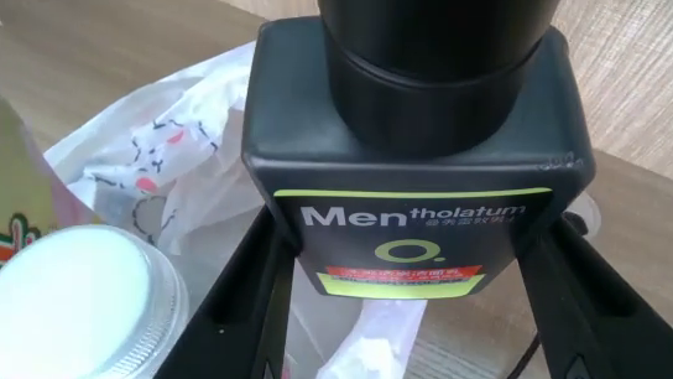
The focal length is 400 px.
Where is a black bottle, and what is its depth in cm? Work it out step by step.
Pixel: (416, 148)
Edge pixels: (244, 148), (590, 148)
Span in pixels = 590 − 244 = 346 px
True span ≈ 6.3 cm
Distance = focal length × true span ÷ span in pixels = 400 × 6.3 ÷ 346 = 7.3 cm
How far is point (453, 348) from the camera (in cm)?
26.0
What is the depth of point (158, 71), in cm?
31.8
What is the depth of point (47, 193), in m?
0.17
